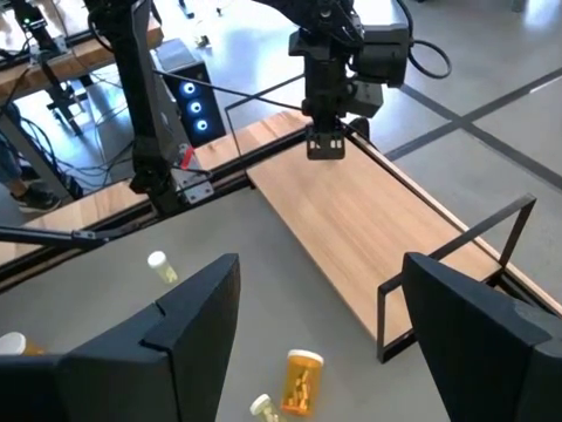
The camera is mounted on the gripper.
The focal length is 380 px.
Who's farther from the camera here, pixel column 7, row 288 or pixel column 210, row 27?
Pixel column 210, row 27.
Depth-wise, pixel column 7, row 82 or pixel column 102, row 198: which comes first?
Pixel column 102, row 198.
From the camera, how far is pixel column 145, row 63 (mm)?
531 mm.
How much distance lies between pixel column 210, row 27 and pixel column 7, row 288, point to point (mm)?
3423 mm.
